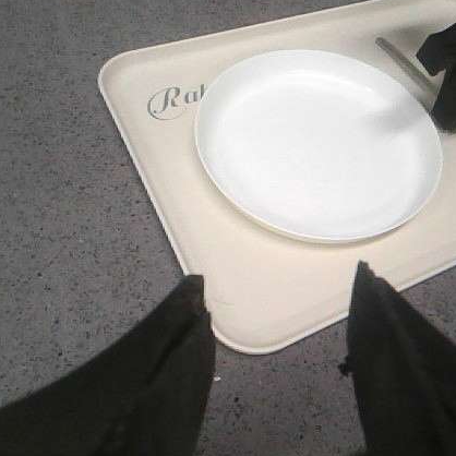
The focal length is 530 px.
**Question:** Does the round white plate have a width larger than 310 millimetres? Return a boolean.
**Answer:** False

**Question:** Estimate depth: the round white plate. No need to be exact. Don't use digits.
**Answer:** Four hundred two millimetres.

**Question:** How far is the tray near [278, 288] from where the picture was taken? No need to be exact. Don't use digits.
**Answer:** Three hundred thirty-three millimetres.

